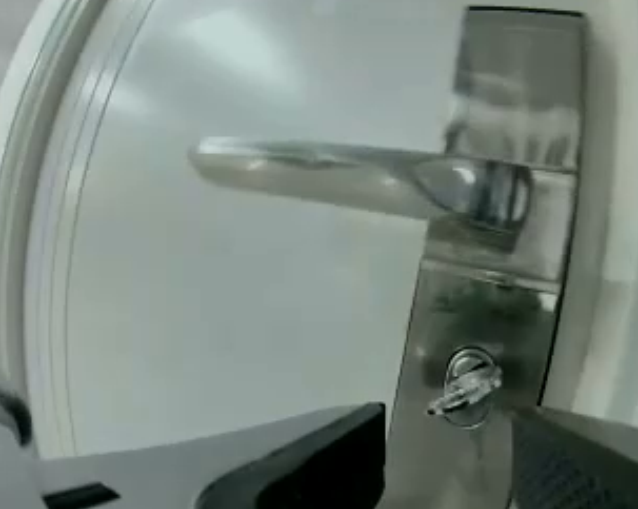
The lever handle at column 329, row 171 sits 10 cm from the camera.
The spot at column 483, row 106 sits 13 cm from the camera.
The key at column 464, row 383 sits 13 cm from the camera.
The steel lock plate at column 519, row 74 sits 12 cm from the camera.
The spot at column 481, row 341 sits 12 cm from the camera.
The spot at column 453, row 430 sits 13 cm from the camera.
